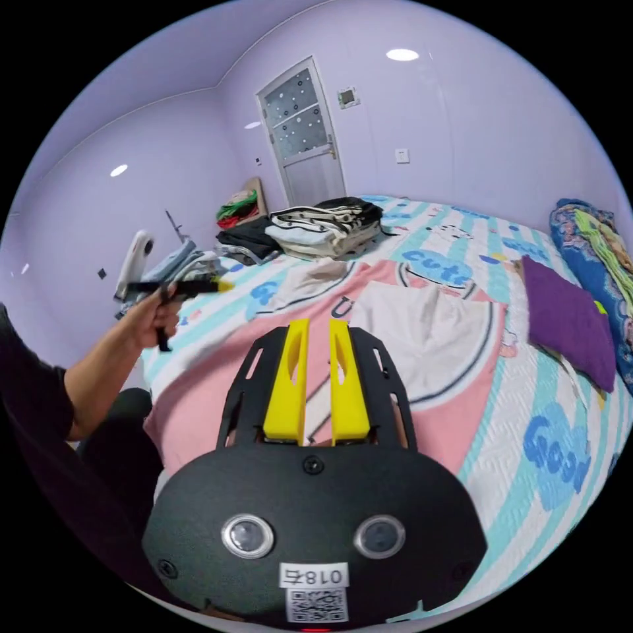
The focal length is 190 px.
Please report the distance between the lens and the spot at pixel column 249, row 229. 610 millimetres
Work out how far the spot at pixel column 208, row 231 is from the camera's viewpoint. 1830 millimetres
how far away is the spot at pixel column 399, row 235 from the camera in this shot 525 millimetres
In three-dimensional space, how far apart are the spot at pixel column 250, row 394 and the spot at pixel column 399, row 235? 621 millimetres
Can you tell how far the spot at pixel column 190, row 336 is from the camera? 365 millimetres
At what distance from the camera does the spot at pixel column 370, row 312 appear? 318 millimetres
